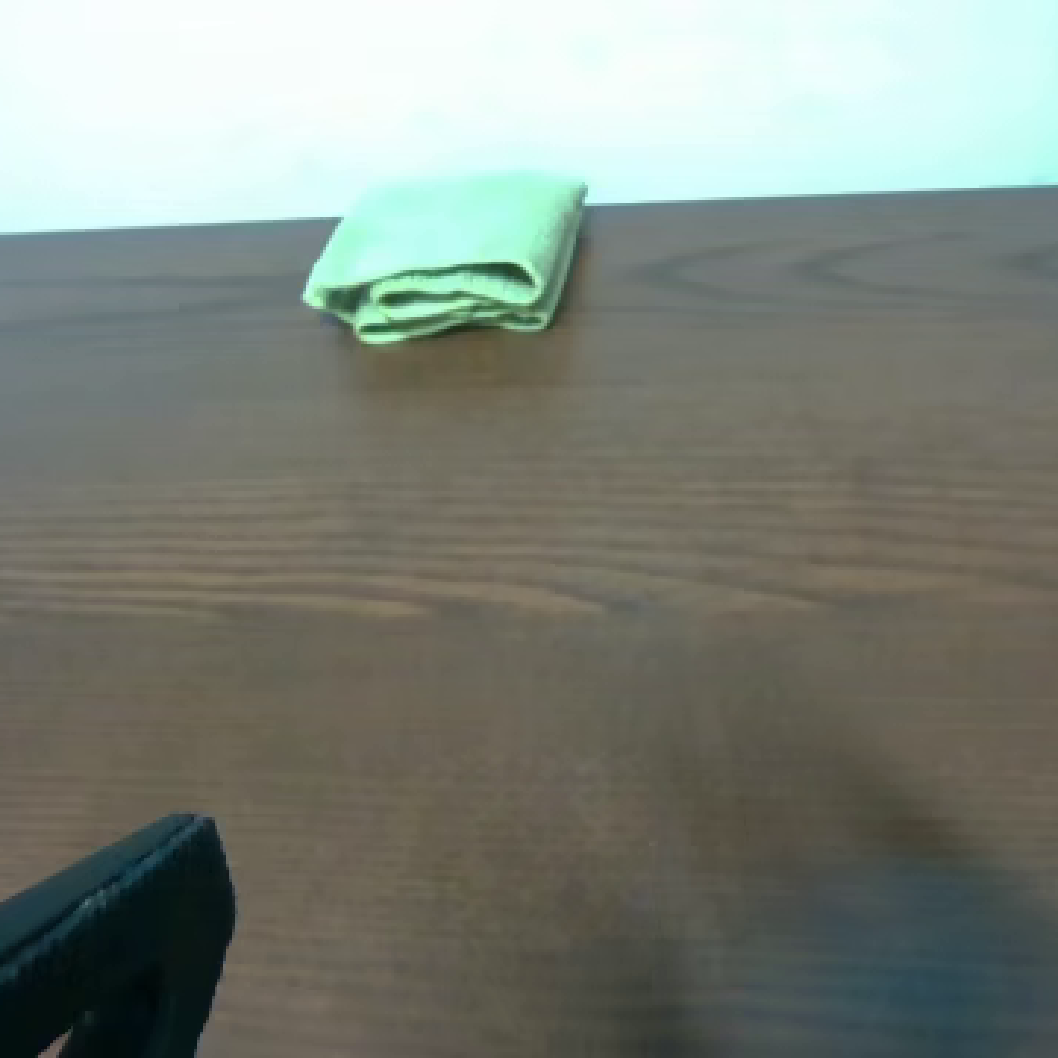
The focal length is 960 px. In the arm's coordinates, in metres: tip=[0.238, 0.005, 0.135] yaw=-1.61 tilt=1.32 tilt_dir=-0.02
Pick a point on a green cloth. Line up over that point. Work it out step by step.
Green cloth: pixel (445, 260)
Spot straight below the gripper: below the image
Offset right in the image ≈ -0.108 m
Offset up in the image ≈ 0.376 m
Image right, in the arm's axes = (cos(yaw), sin(yaw)) = (cos(-1.61), sin(-1.61)) = (-0.039, -0.999)
Image up, in the arm's axes = (-sin(yaw), cos(yaw)) = (0.999, -0.039)
Move = offset right * image right + offset up * image up = -0.108 * (-0.039, -0.999) + 0.376 * (0.999, -0.039) = (0.380, 0.093) m
Goal = tip + move = (0.238, 0.005) + (0.380, 0.093) = (0.618, 0.098) m
Length of the move = sqrt(0.380^2 + 0.093^2) = 0.391 m
Lined up to begin with (within 0.02 m)? 0.391 >= 0.02, so no
